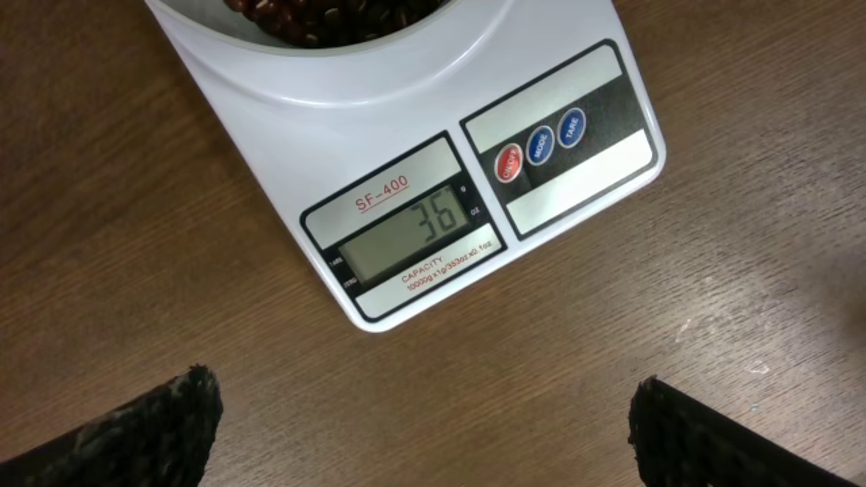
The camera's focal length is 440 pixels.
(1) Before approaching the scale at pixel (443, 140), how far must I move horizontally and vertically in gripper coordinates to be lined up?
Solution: 0.4 cm to the right and 3.3 cm up.
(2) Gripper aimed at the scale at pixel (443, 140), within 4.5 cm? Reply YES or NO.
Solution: YES.
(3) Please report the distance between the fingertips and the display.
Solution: 9.5 cm.
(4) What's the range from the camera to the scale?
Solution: 17.2 cm.
